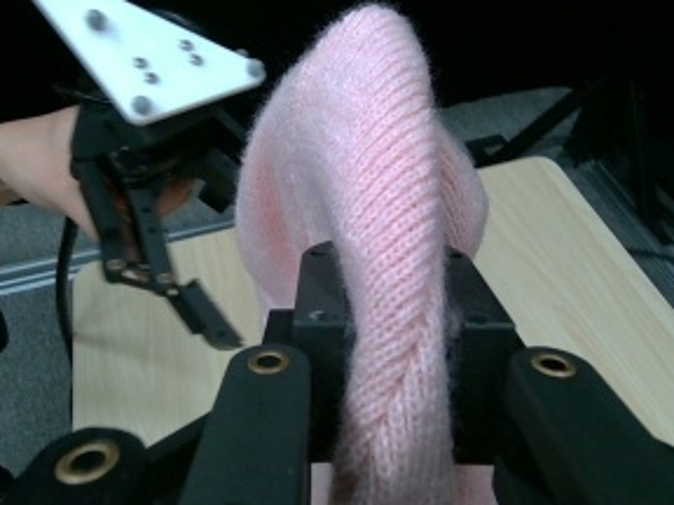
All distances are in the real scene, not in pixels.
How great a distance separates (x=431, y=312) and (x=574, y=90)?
1.67 meters

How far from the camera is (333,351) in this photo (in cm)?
7.8

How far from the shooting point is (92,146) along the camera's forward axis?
0.23 metres

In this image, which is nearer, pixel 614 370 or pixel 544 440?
pixel 544 440

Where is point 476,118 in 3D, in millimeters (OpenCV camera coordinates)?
(450, -436, 1642)

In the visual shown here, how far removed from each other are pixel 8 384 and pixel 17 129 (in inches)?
43.24

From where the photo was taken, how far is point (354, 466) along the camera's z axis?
0.07 meters

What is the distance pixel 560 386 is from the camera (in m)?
0.07

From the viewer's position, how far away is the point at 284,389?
6.5 cm

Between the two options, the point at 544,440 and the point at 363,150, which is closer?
the point at 544,440

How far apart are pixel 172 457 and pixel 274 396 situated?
0.01m

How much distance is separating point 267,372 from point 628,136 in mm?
1718

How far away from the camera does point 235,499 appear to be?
0.05 meters

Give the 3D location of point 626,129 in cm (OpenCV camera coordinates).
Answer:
(86.4, -36.8, 151.9)

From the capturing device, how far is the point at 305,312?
0.264 ft

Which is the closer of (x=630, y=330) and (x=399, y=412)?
(x=399, y=412)

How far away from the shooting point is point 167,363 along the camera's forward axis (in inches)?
19.45

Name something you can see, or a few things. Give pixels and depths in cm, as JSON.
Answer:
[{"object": "pink knit", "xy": [384, 197], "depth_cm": 7.8}]
